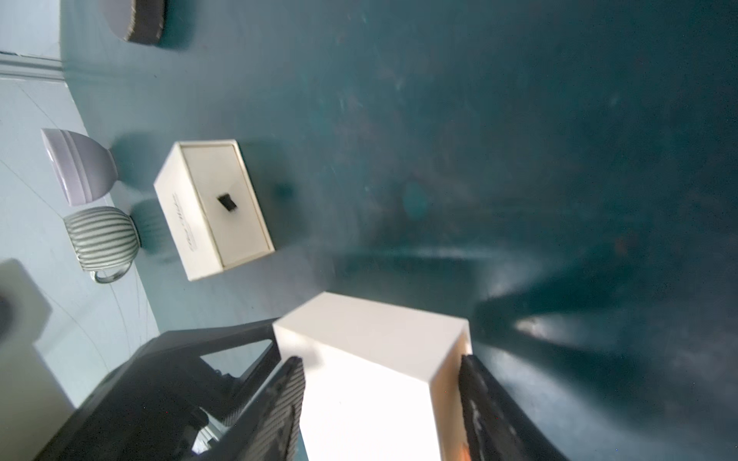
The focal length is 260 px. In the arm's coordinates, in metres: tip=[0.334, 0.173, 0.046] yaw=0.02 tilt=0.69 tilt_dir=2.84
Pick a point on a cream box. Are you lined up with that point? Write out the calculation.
Cream box: at (371, 331)
Spot straight below the gripper: (374, 374)
Offset right in the picture ≈ -0.010 m
Offset up in the picture ≈ 0.007 m
Picture right, in the arm's axes = (cos(yaw), sin(yaw)) = (cos(0.02), sin(0.02)) = (1.000, 0.020)
Picture up, in the arm's axes = (-sin(yaw), cos(yaw)) = (-0.020, 1.000)
Move = offset right × picture right + offset up × picture up = -0.010 × (1.000, 0.020) + 0.007 × (-0.020, 1.000) = (-0.010, 0.007) m
Target = tip + move = (0.334, 0.173) + (-0.010, 0.007) = (0.324, 0.180) m
Distance to move = √((-0.010)² + 0.007²) = 0.012 m
Lined up (within 0.02 m)? 0.012 < 0.02, so yes
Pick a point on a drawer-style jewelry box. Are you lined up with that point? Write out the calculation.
Drawer-style jewelry box: at (213, 208)
Spot straight below the gripper: (374, 374)
Offset right in the picture ≈ -0.139 m
Offset up in the picture ≈ 0.040 m
Picture right, in the arm's axes = (cos(yaw), sin(yaw)) = (cos(0.02), sin(0.02)) = (1.000, 0.020)
Picture up, in the arm's axes = (-sin(yaw), cos(yaw)) = (-0.020, 1.000)
Move = offset right × picture right + offset up × picture up = -0.139 × (1.000, 0.020) + 0.040 × (-0.020, 1.000) = (-0.140, 0.037) m
Target = tip + move = (0.334, 0.173) + (-0.140, 0.037) = (0.194, 0.210) m
Distance to move = √((-0.140)² + 0.037²) = 0.145 m
Lined up (within 0.02 m)? 0.145 ≥ 0.02, so no
